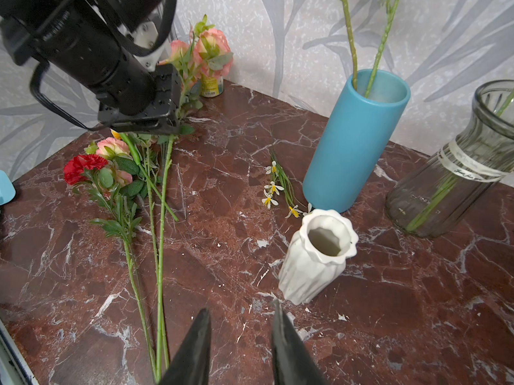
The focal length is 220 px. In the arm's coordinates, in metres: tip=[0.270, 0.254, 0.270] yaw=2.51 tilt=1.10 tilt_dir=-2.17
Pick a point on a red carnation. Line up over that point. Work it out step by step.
Red carnation: pixel (91, 162)
Spot straight below the gripper: (253, 349)
Gap right in the picture: about -0.285 m
Gap up in the picture: about 0.261 m
Picture right, in the arm's axes = (cos(yaw), sin(yaw)) = (cos(2.51), sin(2.51)) = (-0.807, 0.590)
Picture up, in the arm's axes = (-sin(yaw), cos(yaw)) = (-0.590, -0.807)
Move = gap right * picture right + gap up * picture up = -0.285 * (-0.807, 0.590) + 0.261 * (-0.590, -0.807) = (0.076, -0.379) m
New position = tip + move = (0.270, 0.254) + (0.076, -0.379) = (0.346, -0.125) m
Length of the move = sqrt(0.076^2 + (-0.379)^2) = 0.387 m
Lined up to begin with (within 0.02 m)? 0.387 >= 0.02, so no
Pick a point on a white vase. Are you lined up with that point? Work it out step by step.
White vase: pixel (325, 239)
Spot straight below the gripper: (253, 349)
Gap right in the picture: about 0.081 m
Gap up in the picture: about 0.085 m
Picture right, in the arm's axes = (cos(yaw), sin(yaw)) = (cos(2.51), sin(2.51)) = (-0.807, 0.590)
Picture up, in the arm's axes = (-sin(yaw), cos(yaw)) = (-0.590, -0.807)
Move = gap right * picture right + gap up * picture up = 0.081 * (-0.807, 0.590) + 0.085 * (-0.590, -0.807) = (-0.116, -0.021) m
New position = tip + move = (0.270, 0.254) + (-0.116, -0.021) = (0.154, 0.233) m
Length of the move = sqrt((-0.116)^2 + (-0.021)^2) = 0.118 m
Lined up (within 0.02 m)? 0.118 >= 0.02, so no
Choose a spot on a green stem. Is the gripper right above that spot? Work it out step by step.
Green stem: pixel (160, 287)
Spot straight below the gripper: (253, 349)
Gap right in the picture: about -0.150 m
Gap up in the picture: about 0.078 m
Picture right, in the arm's axes = (cos(yaw), sin(yaw)) = (cos(2.51), sin(2.51)) = (-0.807, 0.590)
Picture up, in the arm's axes = (-sin(yaw), cos(yaw)) = (-0.590, -0.807)
Move = gap right * picture right + gap up * picture up = -0.150 * (-0.807, 0.590) + 0.078 * (-0.590, -0.807) = (0.075, -0.151) m
New position = tip + move = (0.270, 0.254) + (0.075, -0.151) = (0.345, 0.103) m
Length of the move = sqrt(0.075^2 + (-0.151)^2) = 0.169 m
Lined up (within 0.02 m)? 0.169 >= 0.02, so no
